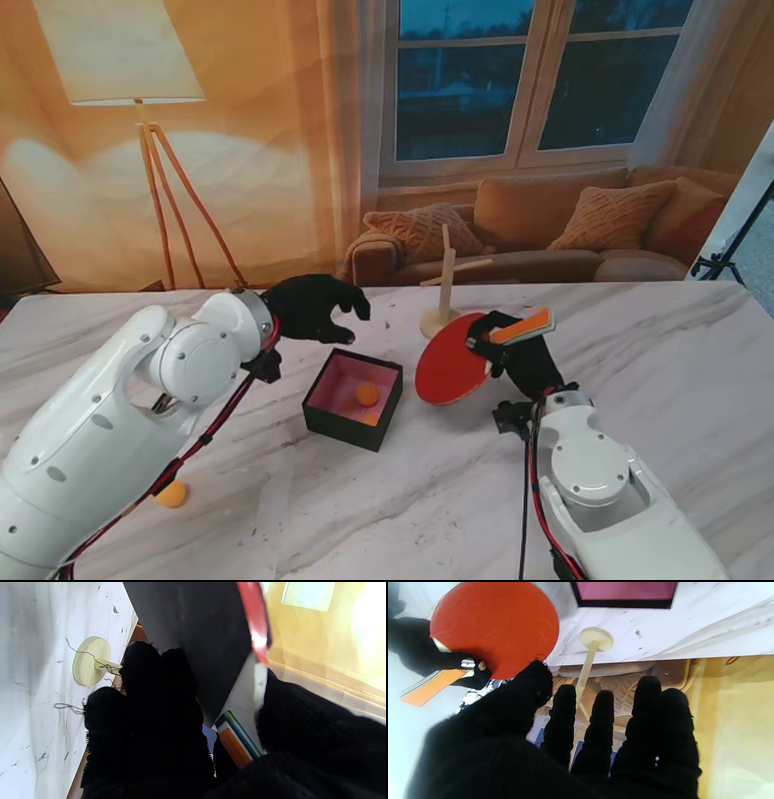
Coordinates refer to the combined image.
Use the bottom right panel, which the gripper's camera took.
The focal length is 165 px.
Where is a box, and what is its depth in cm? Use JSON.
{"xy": [623, 603], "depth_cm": 22.2}
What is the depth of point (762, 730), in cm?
32.5
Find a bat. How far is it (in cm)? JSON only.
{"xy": [493, 627], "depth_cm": 21.1}
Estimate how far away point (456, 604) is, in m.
0.18
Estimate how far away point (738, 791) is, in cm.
31.0
